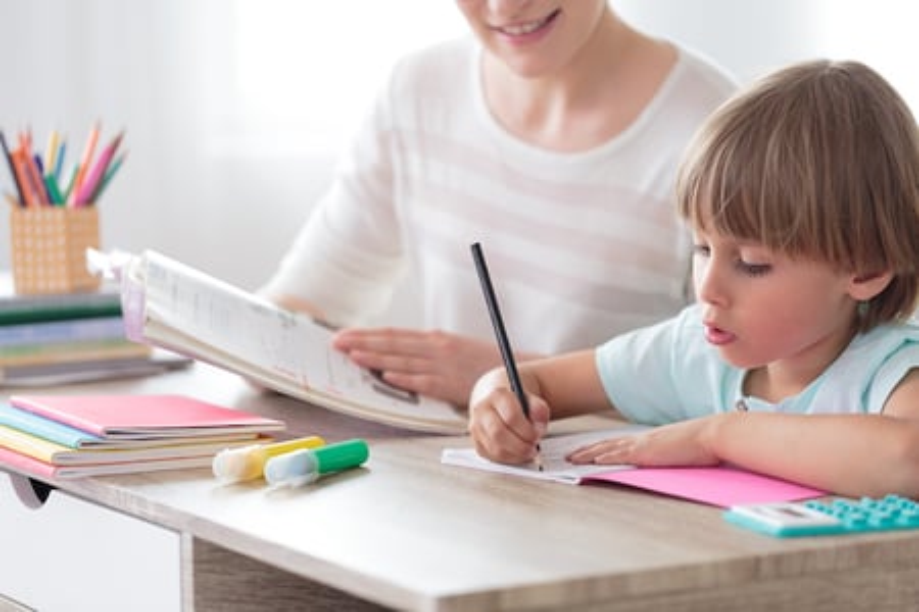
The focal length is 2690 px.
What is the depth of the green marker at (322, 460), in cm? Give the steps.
Edge pixels: (264, 477), (370, 449)
Physical span parallel to the image plane ≈ 8.2 cm
Span in the image = √((370 - 264)² + (477 - 449)²) = 110 px
Depth = focal length × physical span / span in the image = 2690 × 8.2 / 110 = 200.5 cm
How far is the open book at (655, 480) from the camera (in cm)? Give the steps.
Edge pixels: (459, 448), (803, 499)
Physical span parallel to the image plane ≈ 25.9 cm
Span in the image = √((803 - 459)² + (499 - 448)²) = 348 px
Depth = focal length × physical span / span in the image = 2690 × 25.9 / 348 = 200.2 cm
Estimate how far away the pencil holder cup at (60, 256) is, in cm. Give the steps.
Edge pixels: (10, 242), (100, 242)
Physical span parallel to the image plane ≈ 9.1 cm
Span in the image = 100 - 10 = 90 px
Depth = focal length × physical span / span in the image = 2690 × 9.1 / 90 = 272.0 cm
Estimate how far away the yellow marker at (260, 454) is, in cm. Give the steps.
Edge pixels: (212, 461), (325, 444)
Physical span parallel to the image plane ≈ 8.7 cm
Span in the image = √((325 - 212)² + (461 - 444)²) = 114 px
Depth = focal length × physical span / span in the image = 2690 × 8.7 / 114 = 205.3 cm
